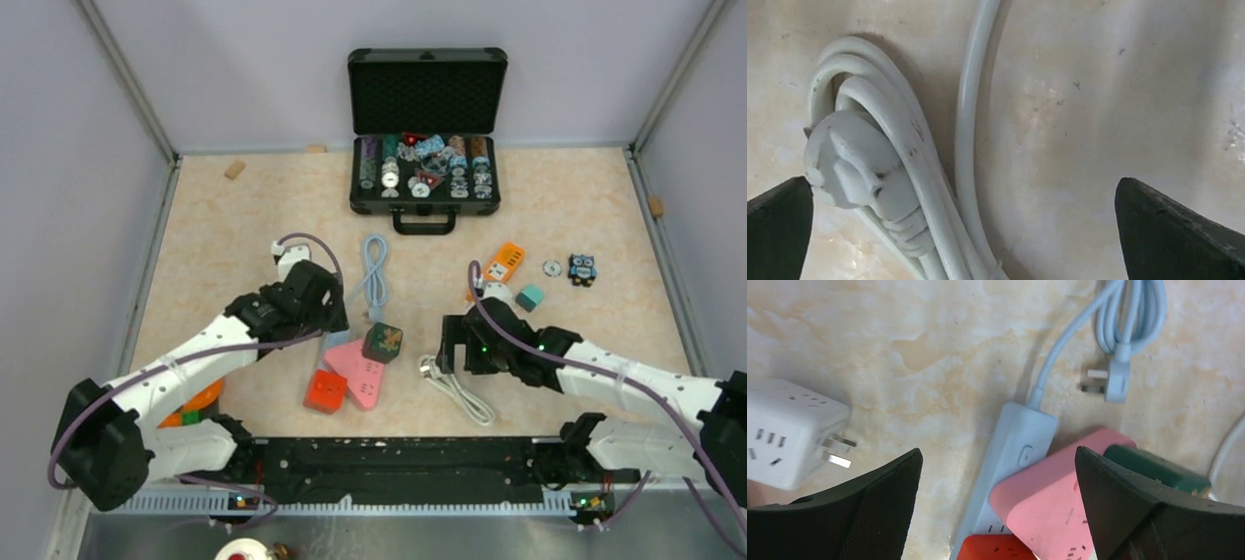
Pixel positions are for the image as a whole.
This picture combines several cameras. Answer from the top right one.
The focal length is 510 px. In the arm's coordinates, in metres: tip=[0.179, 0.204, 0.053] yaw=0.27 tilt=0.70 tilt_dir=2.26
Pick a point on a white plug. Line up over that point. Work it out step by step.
White plug: at (852, 160)
Where the gripper would land: (1003, 146)
Error right in the image ≈ -0.041 m
Error up in the image ≈ 0.002 m
Image right, in the arm's axes = (cos(yaw), sin(yaw)) = (cos(0.27), sin(0.27)) = (0.964, 0.267)
Image up, in the arm's axes = (-sin(yaw), cos(yaw)) = (-0.267, 0.964)
Move = error right · image right + error up · image up = -0.041 · (0.964, 0.267) + 0.002 · (-0.267, 0.964) = (-0.040, -0.009) m
Target = tip + move = (0.179, 0.204) + (-0.040, -0.009) = (0.139, 0.195) m
Distance to move = √((-0.040)² + (-0.009)²) = 0.041 m
Lined up to begin with (within 0.02 m)? 0.041 ≥ 0.02, so no
